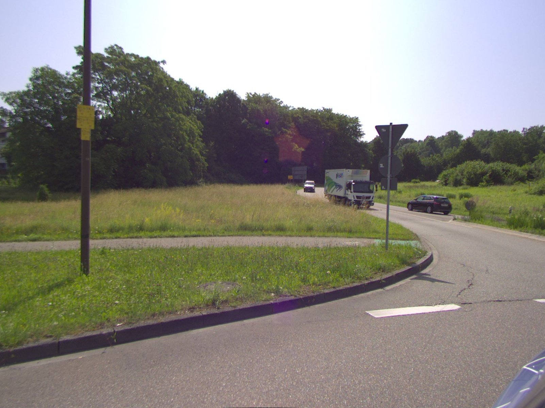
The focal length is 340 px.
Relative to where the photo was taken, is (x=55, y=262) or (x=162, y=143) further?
(x=162, y=143)

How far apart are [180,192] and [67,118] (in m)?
19.0

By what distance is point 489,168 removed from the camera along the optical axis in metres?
56.2

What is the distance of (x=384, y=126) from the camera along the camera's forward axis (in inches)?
360

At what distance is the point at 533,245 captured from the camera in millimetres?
11625

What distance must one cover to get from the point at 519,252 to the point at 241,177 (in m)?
67.4

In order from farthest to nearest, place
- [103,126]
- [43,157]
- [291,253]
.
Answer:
[103,126]
[43,157]
[291,253]

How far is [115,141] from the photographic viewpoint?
48050 millimetres

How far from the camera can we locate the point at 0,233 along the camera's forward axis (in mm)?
10699

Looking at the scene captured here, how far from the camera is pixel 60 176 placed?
148 feet

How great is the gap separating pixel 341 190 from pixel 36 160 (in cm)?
3939

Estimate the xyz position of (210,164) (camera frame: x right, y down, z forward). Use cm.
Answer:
(-1355, -829, 7359)

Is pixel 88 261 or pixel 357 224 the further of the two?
pixel 357 224

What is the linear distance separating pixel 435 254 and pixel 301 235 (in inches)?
204

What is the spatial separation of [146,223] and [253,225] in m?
4.25

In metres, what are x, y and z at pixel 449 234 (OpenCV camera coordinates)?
(7.43, 1.24, 14.51)

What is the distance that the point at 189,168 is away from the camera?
61.4m

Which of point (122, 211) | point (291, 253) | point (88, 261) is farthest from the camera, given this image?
point (122, 211)

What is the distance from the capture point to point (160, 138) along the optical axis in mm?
53436

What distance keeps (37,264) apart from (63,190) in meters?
43.5

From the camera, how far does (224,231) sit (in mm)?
13222

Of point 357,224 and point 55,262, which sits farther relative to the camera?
point 357,224

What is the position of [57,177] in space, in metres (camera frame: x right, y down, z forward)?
(-27.48, -3.26, 42.35)
